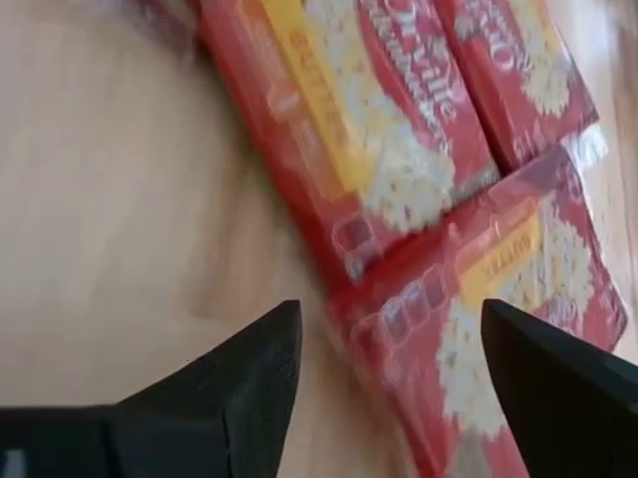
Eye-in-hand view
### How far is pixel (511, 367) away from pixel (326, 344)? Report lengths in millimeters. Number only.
63

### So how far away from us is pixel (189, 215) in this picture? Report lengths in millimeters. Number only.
125

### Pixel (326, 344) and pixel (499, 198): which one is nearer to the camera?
pixel (326, 344)

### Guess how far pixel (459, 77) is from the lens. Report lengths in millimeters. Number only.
174

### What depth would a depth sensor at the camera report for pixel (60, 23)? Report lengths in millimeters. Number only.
120

